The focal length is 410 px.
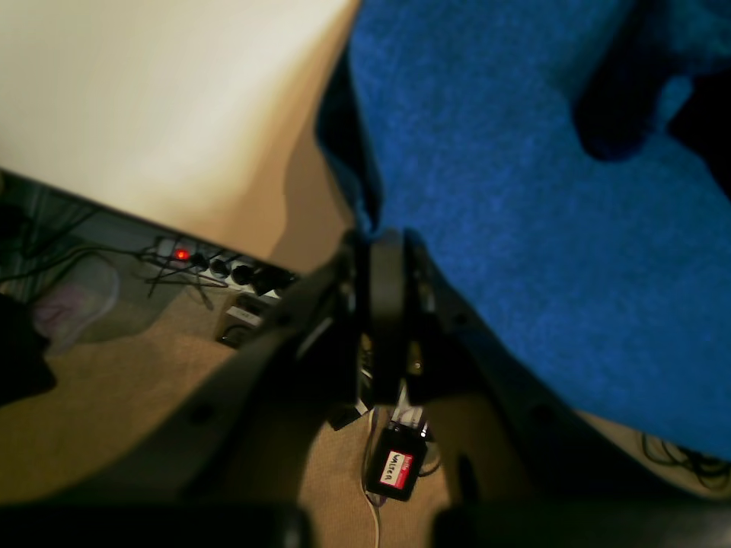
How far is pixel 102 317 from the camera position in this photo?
2.946 feet

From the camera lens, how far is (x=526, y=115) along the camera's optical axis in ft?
0.459

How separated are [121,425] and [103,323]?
9.04 inches

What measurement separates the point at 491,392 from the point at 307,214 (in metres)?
0.099

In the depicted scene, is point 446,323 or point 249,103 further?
point 249,103

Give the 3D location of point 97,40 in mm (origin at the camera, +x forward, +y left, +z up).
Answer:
(136, 87, 75)

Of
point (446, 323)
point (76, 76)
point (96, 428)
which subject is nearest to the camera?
point (446, 323)

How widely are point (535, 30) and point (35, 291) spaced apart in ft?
3.288

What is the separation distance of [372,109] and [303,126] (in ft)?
0.085

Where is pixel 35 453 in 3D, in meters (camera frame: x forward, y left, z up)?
(0.920, 0.728, -0.397)

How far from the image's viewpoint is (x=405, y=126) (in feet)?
0.444

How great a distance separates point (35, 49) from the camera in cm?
13.5

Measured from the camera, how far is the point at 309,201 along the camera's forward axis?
0.147 m

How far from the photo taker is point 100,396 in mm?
914

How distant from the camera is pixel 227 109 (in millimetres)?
141

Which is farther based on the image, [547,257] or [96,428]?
[96,428]

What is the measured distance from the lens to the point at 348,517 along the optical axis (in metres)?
0.996

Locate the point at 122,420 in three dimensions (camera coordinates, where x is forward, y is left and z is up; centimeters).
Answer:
(92.2, 53.5, -32.4)

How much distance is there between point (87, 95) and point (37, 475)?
44.71 inches

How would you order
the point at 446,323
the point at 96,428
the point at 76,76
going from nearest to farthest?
the point at 446,323 → the point at 76,76 → the point at 96,428

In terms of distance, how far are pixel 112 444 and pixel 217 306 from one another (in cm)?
39.6

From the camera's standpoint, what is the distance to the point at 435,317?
85 mm
